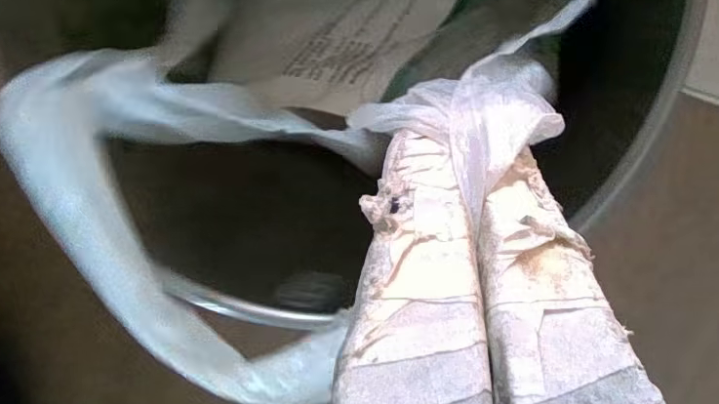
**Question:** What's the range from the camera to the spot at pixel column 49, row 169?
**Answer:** 14.0 cm

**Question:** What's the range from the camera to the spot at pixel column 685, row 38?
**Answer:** 15.1 cm

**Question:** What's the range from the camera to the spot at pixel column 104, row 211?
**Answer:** 14.1 cm

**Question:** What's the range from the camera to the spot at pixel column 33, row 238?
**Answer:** 56.1 cm

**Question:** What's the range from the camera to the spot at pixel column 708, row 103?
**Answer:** 44.8 cm

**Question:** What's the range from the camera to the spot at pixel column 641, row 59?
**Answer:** 16.8 cm

